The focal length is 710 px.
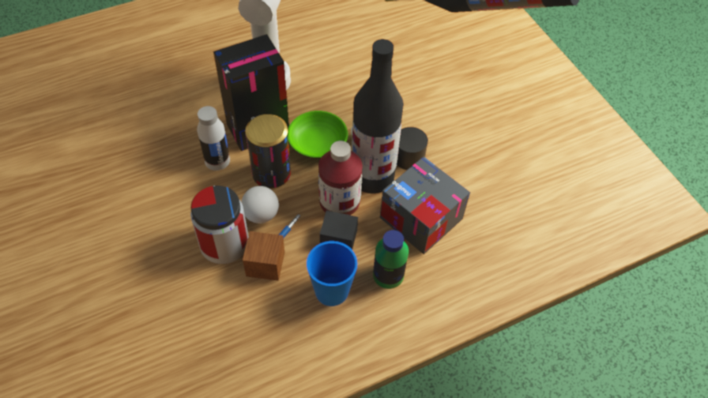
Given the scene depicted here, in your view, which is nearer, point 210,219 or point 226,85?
point 210,219

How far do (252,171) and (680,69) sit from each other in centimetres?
176.5

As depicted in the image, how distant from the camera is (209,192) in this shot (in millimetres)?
1058

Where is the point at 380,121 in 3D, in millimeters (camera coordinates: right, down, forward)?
(39, -115, 1049)

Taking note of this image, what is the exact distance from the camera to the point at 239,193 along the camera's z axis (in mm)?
1197

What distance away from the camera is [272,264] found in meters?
1.06

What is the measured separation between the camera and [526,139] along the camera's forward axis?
1.28 meters

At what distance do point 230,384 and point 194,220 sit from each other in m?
0.24

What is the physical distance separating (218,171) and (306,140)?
0.16 metres

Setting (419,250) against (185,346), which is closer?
(185,346)

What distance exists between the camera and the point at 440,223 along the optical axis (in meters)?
1.10

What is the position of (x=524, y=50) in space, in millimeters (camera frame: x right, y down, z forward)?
(338, -295, 1409)

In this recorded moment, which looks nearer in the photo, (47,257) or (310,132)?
(47,257)

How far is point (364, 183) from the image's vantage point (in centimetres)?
118.4

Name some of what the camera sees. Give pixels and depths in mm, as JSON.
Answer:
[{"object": "bowl", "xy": [316, 133], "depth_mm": 1269}, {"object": "can", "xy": [269, 151], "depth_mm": 1115}, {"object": "bottle", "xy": [378, 121], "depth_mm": 1049}]

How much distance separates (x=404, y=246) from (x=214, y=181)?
0.37 m

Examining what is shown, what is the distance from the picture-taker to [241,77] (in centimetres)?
110.7

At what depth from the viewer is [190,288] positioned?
1.09m
